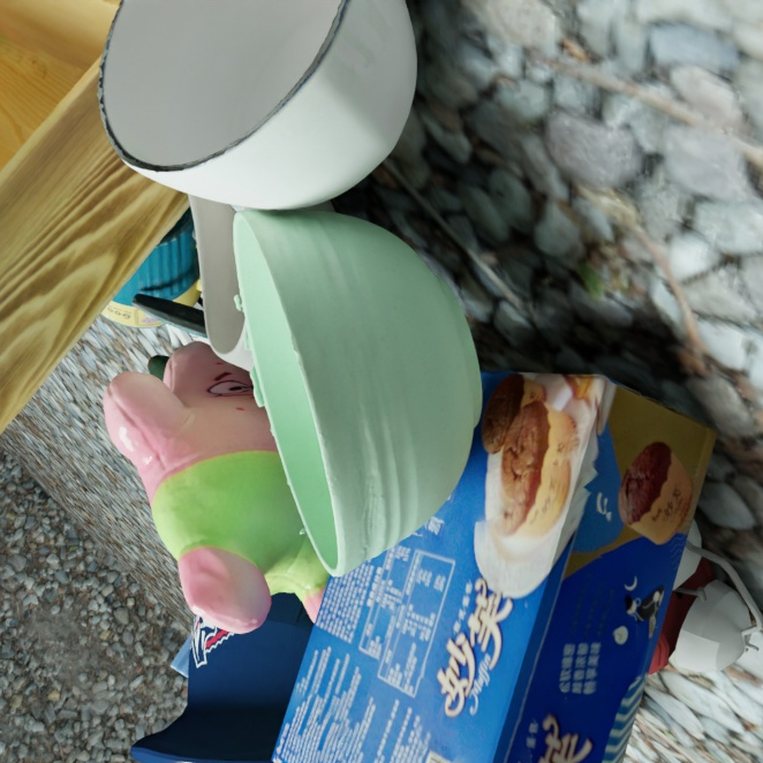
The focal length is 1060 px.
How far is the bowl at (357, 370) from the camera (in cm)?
43.2
